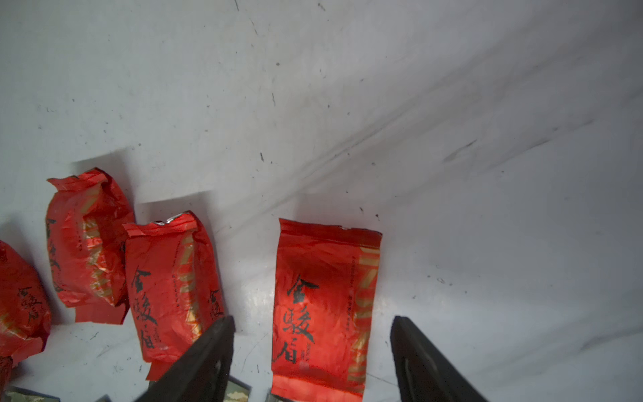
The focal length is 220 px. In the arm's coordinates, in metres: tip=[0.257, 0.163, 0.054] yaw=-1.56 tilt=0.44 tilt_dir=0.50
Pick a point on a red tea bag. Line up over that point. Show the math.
Red tea bag: at (327, 257)
Going straight down, the gripper lands at: (321, 309)
Gap right in the image ≈ 0.002 m
Gap up in the image ≈ 0.024 m
Image right, in the arm's axes = (cos(yaw), sin(yaw)) = (cos(-1.56), sin(-1.56)) = (0.011, -1.000)
Image up, in the arm's axes = (-sin(yaw), cos(yaw)) = (1.000, 0.011)
Move = gap right · image right + gap up · image up = 0.002 · (0.011, -1.000) + 0.024 · (1.000, 0.011) = (0.024, -0.002) m
New position = tip + move = (0.257, 0.163) + (0.024, -0.002) = (0.281, 0.161) m
Length of the move = √(0.024² + (-0.002)²) = 0.024 m
Lined up before the move (within 0.02 m)? 0.024 ≥ 0.02, so no
